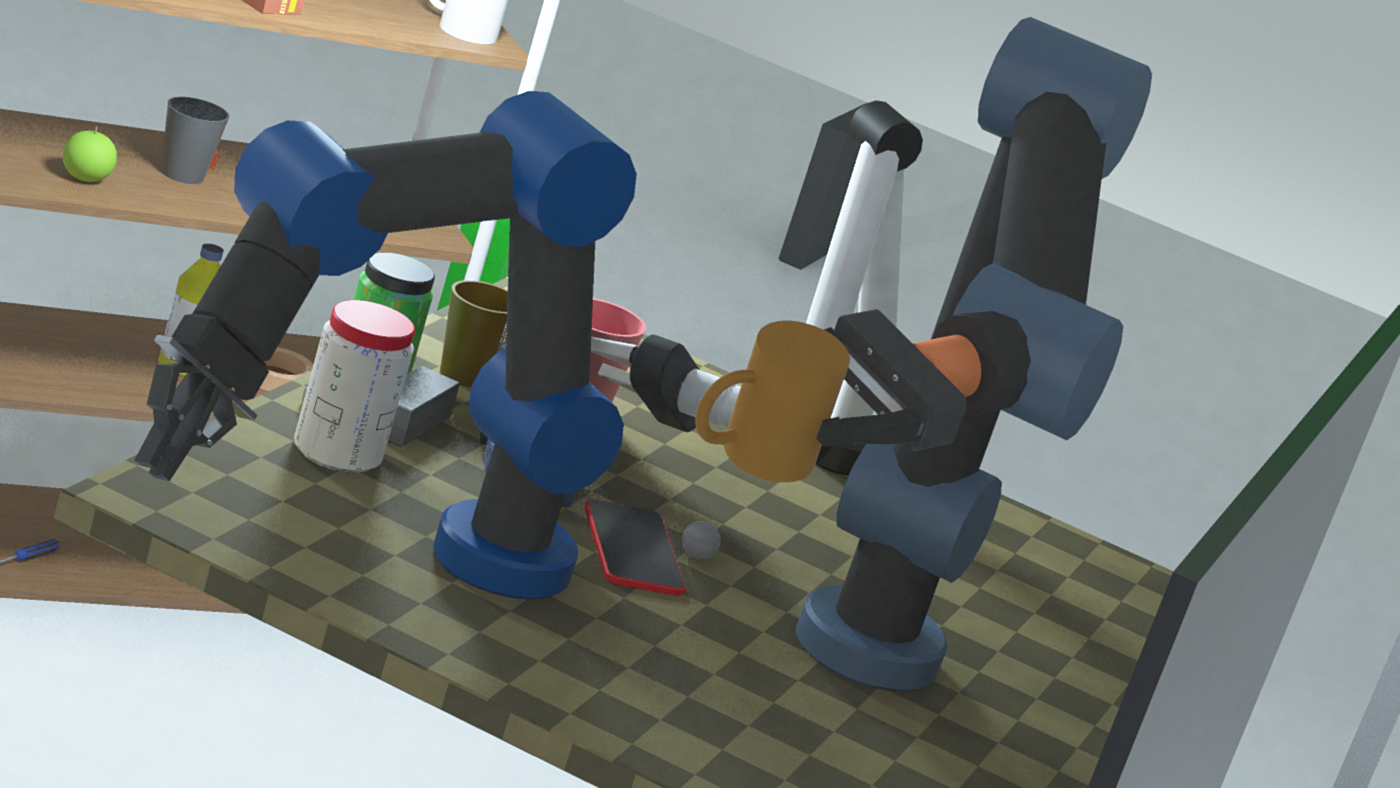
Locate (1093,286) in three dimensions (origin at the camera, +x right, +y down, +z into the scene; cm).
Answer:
(85.7, -23.4, 675.9)

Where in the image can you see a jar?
[355, 386]

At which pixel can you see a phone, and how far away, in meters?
[634,547], 2.868 meters

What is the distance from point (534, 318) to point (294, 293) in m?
0.21

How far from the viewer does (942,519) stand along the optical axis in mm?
2710

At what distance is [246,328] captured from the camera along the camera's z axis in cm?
251.9

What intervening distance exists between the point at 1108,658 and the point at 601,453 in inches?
23.05

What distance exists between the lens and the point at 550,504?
2.72 metres

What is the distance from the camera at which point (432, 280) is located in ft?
9.96

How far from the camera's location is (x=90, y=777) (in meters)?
3.81

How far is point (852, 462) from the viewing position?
3.19 meters

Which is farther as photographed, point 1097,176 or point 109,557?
point 109,557

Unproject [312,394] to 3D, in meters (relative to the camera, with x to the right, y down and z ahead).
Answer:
(-0.354, 0.000, 2.836)

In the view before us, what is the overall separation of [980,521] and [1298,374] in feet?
13.13

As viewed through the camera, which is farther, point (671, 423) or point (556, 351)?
point (671, 423)

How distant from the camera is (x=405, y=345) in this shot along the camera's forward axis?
2.82 meters

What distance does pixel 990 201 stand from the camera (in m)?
2.64

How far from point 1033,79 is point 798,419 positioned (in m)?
0.46

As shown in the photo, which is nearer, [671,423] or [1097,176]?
[1097,176]
